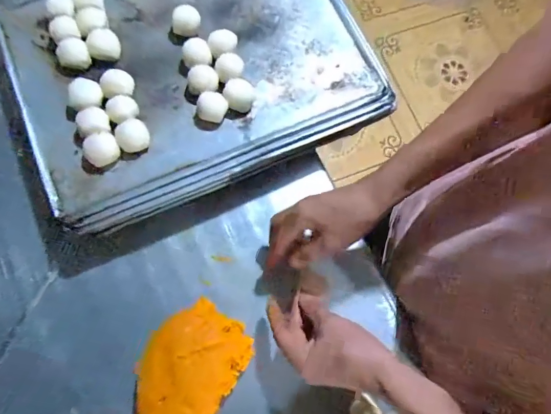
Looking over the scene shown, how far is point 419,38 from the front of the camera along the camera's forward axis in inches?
61.77

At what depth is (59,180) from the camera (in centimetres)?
46.1

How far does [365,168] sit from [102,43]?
3.584 ft

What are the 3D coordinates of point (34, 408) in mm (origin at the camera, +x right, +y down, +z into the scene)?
(-291, 244, 462)

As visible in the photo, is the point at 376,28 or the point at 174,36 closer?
the point at 174,36

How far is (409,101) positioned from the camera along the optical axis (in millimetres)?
1511

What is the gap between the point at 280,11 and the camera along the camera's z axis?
1.797 feet

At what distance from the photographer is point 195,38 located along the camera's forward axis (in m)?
0.50

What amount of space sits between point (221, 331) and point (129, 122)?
27.8 cm

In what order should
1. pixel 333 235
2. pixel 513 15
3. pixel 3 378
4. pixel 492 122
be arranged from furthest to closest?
pixel 513 15
pixel 3 378
pixel 333 235
pixel 492 122

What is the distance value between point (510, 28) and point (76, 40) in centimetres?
171.2

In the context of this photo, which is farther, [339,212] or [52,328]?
[52,328]

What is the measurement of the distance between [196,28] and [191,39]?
0.103 feet

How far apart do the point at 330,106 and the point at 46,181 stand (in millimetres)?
367

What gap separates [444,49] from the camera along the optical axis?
5.133 feet

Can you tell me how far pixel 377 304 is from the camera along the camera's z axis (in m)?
0.52

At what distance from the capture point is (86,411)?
18.51 inches

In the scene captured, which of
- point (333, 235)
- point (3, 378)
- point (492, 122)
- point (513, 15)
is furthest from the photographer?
point (513, 15)

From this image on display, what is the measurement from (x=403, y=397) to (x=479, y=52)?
1.61 metres

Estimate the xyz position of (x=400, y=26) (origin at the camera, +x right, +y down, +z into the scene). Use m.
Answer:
(0.523, -0.750, 1.594)

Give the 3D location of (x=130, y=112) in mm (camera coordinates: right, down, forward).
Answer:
(-178, -116, 470)

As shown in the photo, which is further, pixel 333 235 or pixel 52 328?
pixel 52 328

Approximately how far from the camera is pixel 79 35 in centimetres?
50.0
